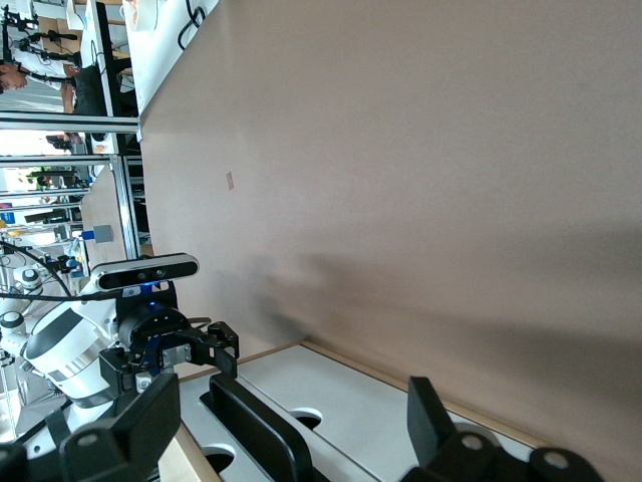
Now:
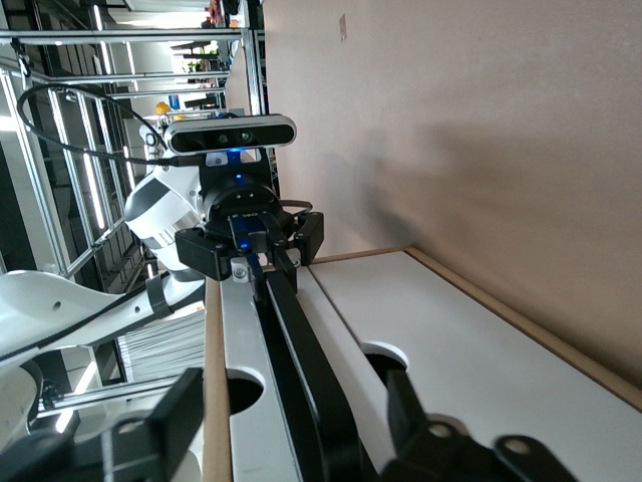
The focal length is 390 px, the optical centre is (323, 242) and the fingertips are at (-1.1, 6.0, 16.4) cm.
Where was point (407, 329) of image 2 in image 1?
[316, 396]
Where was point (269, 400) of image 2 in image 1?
[242, 458]
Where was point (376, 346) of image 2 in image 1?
[299, 412]
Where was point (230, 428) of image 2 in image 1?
[221, 478]
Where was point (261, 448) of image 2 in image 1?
out of view
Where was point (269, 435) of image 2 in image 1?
[251, 477]
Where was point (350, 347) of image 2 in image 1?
[283, 415]
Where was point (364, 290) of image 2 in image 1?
[280, 377]
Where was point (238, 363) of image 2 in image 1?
[208, 442]
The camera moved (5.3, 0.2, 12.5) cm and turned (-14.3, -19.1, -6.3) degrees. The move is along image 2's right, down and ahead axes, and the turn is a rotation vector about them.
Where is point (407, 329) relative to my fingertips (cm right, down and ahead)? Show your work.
Same point in image 1: (316, 396)
Lens distortion: small
Corrected for the turn = (316, 396) rotated by (14.3, 19.1, 6.3) degrees = (435, 301)
Shift in x = 435 − 407 = 28 px
Pixels from centre = 435 − 323 = 112 px
Depth = (focal length × move right − pixels from centre × move ahead) ÷ shift = (390 × 5.3 − 112 × 12.5) ÷ 28 = (2067 − 1400) ÷ 28 = 667 ÷ 28 = 23.8 cm
Right of the camera = (x − centre x) × depth ÷ focal length = (407 − 323) × 23.8 ÷ 390 = 5.1 cm
Down from the camera = (y − centre y) × depth ÷ focal length = (329 − 242) × 23.8 ÷ 390 = 5.3 cm
Offset = (right, down, depth) − fingertips = (5.1, 5.3, 23.8) − (-1.1, 6.0, 16.4) = (6.2, -0.7, 7.4) cm
Between the fingers? no
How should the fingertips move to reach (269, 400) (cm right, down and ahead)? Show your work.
Same point in image 1: (242, 458)
Lens distortion: small
Corrected for the turn = (242, 458) rotated by (14.3, 19.1, 6.3) degrees = (360, 339)
Shift in x = 360 − 269 = 91 px
Pixels from centre = 360 − 323 = 37 px
Depth = (focal length × move right − pixels from centre × move ahead) ÷ shift = (390 × 5.3 − 37 × 12.5) ÷ 91 = (2067 − 462.5) ÷ 91 = 1604.5 ÷ 91 = 17.6 cm
Right of the camera = (x − centre x) × depth ÷ focal length = (269 − 323) × 17.6 ÷ 390 = -2.4 cm
Down from the camera = (y − centre y) × depth ÷ focal length = (400 − 242) × 17.6 ÷ 390 = 7.1 cm
Offset = (right, down, depth) − fingertips = (-2.4, 7.1, 17.6) − (-1.1, 6.0, 16.4) = (-1.3, 1.1, 1.2) cm
Between the fingers? maybe
